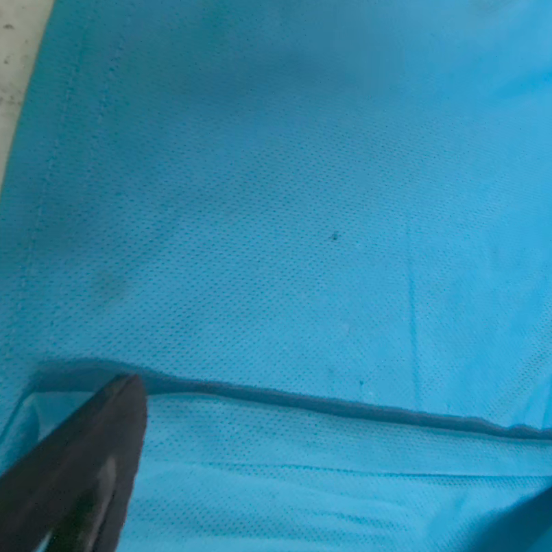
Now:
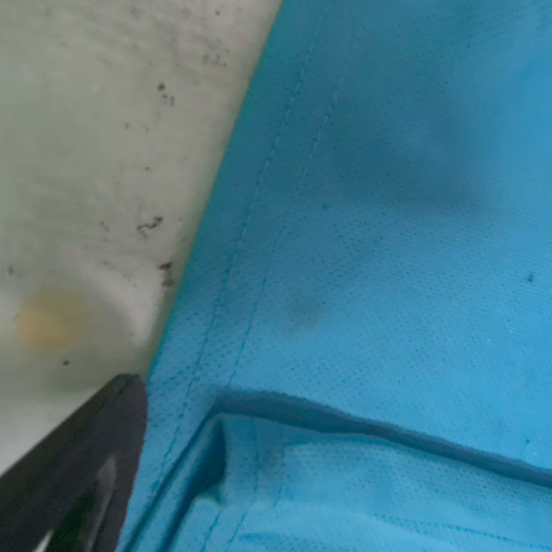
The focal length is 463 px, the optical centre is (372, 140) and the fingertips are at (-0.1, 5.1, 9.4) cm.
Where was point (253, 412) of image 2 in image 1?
[71, 386]
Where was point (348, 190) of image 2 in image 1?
[136, 177]
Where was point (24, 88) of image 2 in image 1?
out of view
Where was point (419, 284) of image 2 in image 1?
[225, 253]
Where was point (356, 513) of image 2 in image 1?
[192, 465]
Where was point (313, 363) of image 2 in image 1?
[130, 334]
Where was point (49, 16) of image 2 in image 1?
out of view
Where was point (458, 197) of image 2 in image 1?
[249, 174]
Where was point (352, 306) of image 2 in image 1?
[160, 279]
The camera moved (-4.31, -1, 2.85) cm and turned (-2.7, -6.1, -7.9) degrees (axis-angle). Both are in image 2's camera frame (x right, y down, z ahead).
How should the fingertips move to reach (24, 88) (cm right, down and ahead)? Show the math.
In image 1: out of view, so can't triangulate
Depth: about 8.6 cm
Right of the camera = (x - centre x) * depth / focal length = (24 - 372) * 8.6 / 463 = -6.5 cm
Down from the camera = (y - centre y) * depth / focal length = (88 - 140) * 8.6 / 463 = -1.0 cm
Offset = (right, down, depth) - fingertips = (-6.5, -1.0, 8.6) - (-0.1, 5.1, 9.4) = (-6.4, -6.1, -0.8) cm
If I closed now, would that point be between the fingertips? no
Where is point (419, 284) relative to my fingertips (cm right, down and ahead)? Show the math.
In image 1: (225, 253)
Lens distortion: small
With the camera's turn undone = (225, 253) rotated by (2.7, 6.1, 7.9) degrees = (267, 210)
Parallax in x = 267 - 419 = -152 px
Pixels from centre = 267 - 372 = -105 px
Depth = (focal length * move right - pixels from centre * move ahead) / parallax = (463 * (-4.31) - (-105) * 2.85) / (-152) = (-1995.53 - (-299.25)) / (-152) = -1696.28 / (-152) = 11.2 cm
Right of the camera: about 1.1 cm
Down from the camera: about 3.3 cm
Offset = (right, down, depth) - fingertips = (1.1, 3.3, 11.2) - (-0.1, 5.1, 9.4) = (1.2, -1.8, 1.8) cm
If I closed now, would that point be between the fingertips? no
